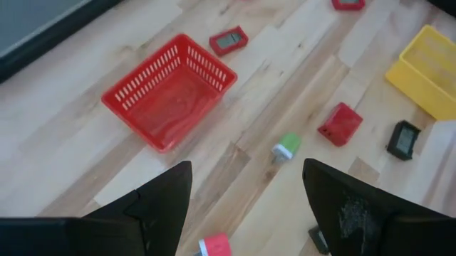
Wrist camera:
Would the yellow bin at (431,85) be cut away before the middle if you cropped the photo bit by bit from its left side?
no
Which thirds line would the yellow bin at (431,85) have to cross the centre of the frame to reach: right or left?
left
